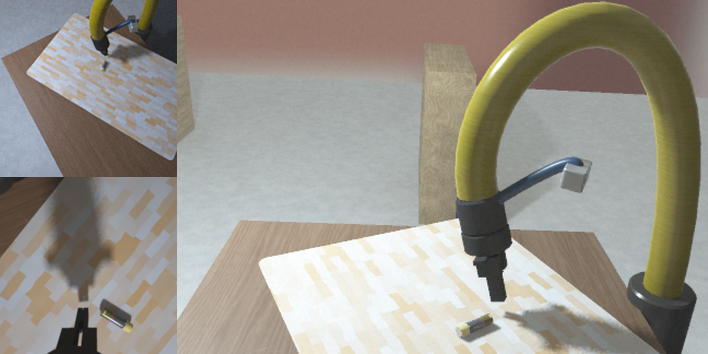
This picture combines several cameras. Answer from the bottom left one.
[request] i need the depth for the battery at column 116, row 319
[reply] About 18.8 centimetres.
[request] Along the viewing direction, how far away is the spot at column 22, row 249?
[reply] About 19.6 centimetres.
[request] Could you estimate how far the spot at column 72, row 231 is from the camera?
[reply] About 19.7 centimetres.
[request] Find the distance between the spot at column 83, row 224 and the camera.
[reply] About 19.7 centimetres.
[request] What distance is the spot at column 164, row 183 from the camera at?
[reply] About 19.7 centimetres.
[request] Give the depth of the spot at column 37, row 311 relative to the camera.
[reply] About 19.9 centimetres.
